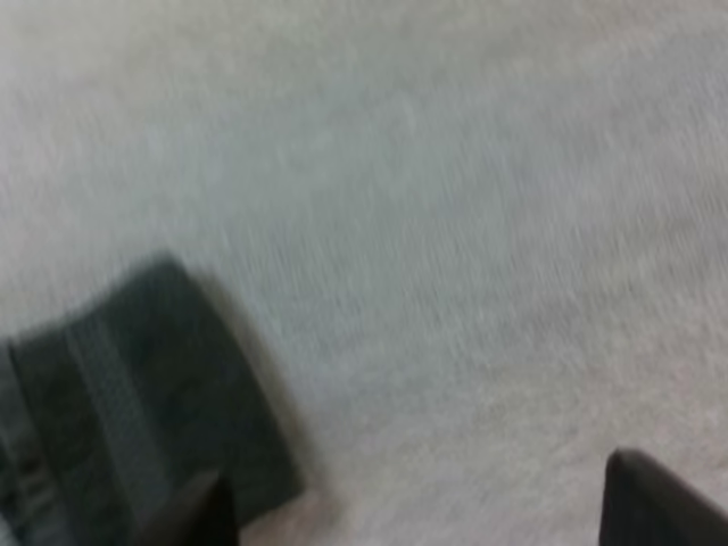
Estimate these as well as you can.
**Question:** the spot at 7,99 further than 20 centimetres from cam
A: Yes
B: No
**Answer:** A

**Question:** Between the spot at 83,137 and the spot at 125,151, what's the distance?
A: 2.4 centimetres
B: 4.6 centimetres
**Answer:** A

**Question:** For this image, is the spot at 125,151 less than 20 centimetres away from the camera?
A: Yes
B: No
**Answer:** B

**Question:** So how far away from us is the spot at 323,192 in this picture?
A: 36.9 centimetres
B: 67.6 centimetres
C: 123.5 centimetres
D: 225.8 centimetres
**Answer:** A

**Question:** What's the camera's distance to the spot at 559,506?
A: 17.4 centimetres
B: 35.4 centimetres
**Answer:** B

